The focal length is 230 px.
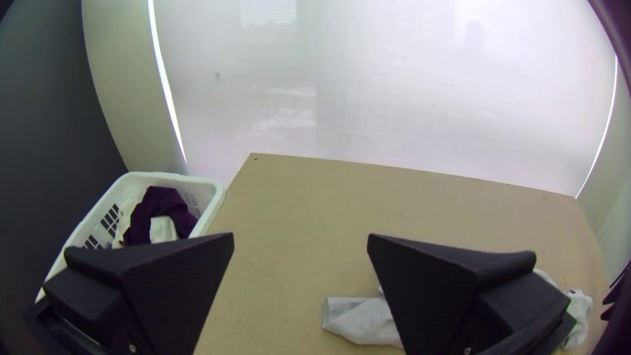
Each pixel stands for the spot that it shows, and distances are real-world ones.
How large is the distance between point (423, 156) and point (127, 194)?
0.891 meters

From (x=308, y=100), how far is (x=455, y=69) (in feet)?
1.337

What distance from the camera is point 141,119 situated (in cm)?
77.6

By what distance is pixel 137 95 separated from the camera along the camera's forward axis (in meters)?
0.703

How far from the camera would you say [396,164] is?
637 millimetres

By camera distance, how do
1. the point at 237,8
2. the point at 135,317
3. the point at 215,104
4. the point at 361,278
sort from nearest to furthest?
the point at 135,317, the point at 361,278, the point at 237,8, the point at 215,104

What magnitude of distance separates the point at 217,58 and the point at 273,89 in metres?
0.196

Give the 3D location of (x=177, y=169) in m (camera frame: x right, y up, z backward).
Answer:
(-0.545, 0.056, -0.906)

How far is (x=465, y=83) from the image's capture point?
1.418ft

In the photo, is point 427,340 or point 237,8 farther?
point 237,8

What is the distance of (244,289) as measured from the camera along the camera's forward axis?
300 mm

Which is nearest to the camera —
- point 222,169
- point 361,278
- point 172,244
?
point 172,244

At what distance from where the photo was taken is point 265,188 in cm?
47.3

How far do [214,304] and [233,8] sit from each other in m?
0.654

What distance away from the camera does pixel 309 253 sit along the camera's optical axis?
0.348 metres

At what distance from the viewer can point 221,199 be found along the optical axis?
17.35 inches

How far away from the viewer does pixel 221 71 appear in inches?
22.61

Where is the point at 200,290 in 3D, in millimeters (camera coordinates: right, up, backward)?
(-37, -41, -72)

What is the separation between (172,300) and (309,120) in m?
0.602

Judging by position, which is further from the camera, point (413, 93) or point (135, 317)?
point (413, 93)

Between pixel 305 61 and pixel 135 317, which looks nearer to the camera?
pixel 135 317

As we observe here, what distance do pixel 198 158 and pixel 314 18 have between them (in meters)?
0.649

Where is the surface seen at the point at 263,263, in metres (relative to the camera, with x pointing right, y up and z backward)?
(-0.057, -0.127, -0.336)
